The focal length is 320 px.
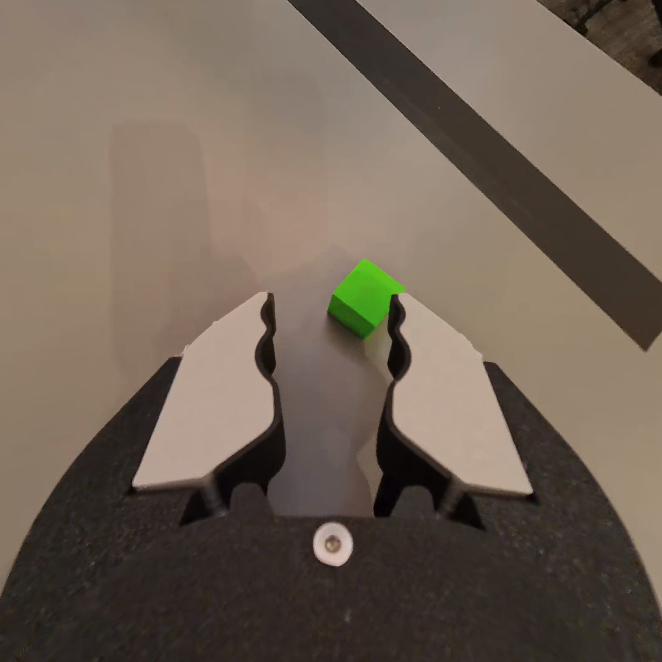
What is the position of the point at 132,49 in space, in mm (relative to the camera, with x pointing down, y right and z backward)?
(-192, -135, -212)

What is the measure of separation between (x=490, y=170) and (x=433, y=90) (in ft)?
0.250

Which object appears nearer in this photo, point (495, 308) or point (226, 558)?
point (226, 558)

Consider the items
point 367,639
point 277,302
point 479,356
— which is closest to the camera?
point 367,639

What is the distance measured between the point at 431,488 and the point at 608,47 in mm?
2227

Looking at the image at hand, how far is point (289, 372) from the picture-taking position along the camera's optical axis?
0.529 feet

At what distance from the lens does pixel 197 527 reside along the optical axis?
52 mm

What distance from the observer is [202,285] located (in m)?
0.170

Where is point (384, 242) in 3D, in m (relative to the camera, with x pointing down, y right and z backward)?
(-0.052, 0.031, -0.188)

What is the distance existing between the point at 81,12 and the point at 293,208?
21.5 cm

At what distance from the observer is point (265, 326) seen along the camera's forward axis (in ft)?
0.336

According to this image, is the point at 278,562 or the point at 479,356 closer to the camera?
the point at 278,562

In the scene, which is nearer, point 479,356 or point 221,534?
point 221,534

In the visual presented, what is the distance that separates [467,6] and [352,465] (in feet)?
1.187

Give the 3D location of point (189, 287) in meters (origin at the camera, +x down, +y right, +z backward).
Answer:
(-0.024, -0.075, -0.169)

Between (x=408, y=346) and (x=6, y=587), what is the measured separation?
3.61 inches

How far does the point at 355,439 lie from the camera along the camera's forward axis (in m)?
0.155

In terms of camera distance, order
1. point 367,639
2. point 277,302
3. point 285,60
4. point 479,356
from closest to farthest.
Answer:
point 367,639 → point 479,356 → point 277,302 → point 285,60

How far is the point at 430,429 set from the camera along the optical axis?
0.238 ft

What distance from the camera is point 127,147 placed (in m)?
0.190

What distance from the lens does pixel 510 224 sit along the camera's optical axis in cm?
19.9

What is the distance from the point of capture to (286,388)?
159mm

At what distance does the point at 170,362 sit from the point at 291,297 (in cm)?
9.1
